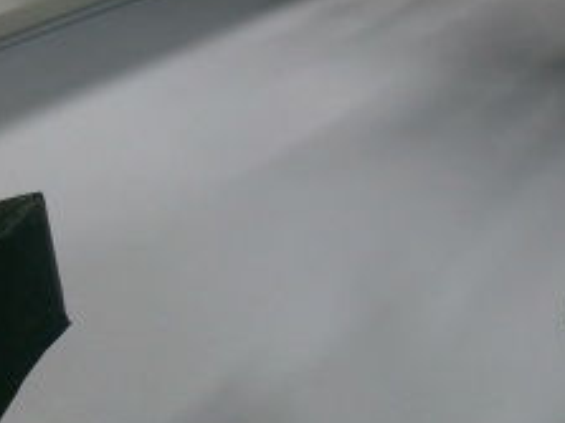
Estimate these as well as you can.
The segment joining the surface at (556, 391) and the surface at (173, 178) has a length of 13.5 cm.
The range from the camera to the surface at (411, 97) is 23.0 cm.
The z-distance from the camera to the surface at (115, 92) is 21.7 cm.
Between the surface at (41, 79) and the surface at (287, 391), the one that comes first in depth is the surface at (287, 391).
The surface at (173, 178) is at a depth of 19.0 cm.
Weighing the surface at (556, 391) against the surface at (8, 305) for camera distance, the nearer is the surface at (8, 305).
The surface at (287, 391) and the surface at (41, 79) are 15.7 cm apart.
